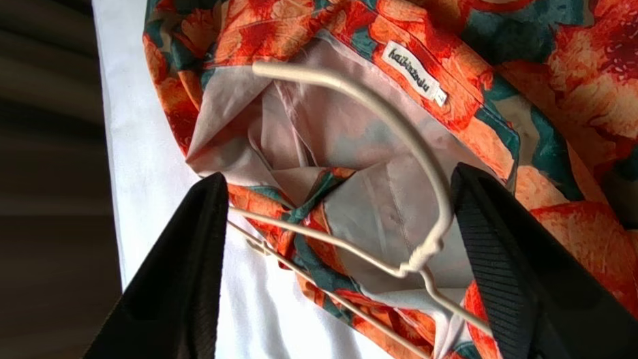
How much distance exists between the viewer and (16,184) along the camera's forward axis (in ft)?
3.728

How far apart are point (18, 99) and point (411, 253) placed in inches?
44.12

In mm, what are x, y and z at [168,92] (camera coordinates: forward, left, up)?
(386, 133, 76)

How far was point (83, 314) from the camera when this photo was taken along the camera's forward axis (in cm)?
115.8

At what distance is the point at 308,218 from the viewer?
0.311 m

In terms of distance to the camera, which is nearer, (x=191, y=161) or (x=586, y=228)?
(x=586, y=228)

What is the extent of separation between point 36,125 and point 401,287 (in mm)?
1232

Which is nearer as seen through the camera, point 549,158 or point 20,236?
point 549,158

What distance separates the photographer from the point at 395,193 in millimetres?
297

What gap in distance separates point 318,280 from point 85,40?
3.888ft

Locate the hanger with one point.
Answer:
[432,170]

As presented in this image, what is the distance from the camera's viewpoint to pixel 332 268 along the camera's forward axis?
28.9cm

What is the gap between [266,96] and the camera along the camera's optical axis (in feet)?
1.159

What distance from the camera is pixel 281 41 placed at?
33.7cm

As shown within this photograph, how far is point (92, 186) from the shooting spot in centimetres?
127.2

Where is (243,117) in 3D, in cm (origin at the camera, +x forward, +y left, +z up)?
(35.5, 6.1, 4.9)

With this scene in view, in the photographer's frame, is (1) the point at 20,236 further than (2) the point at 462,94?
Yes

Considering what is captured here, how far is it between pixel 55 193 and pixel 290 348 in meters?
1.108
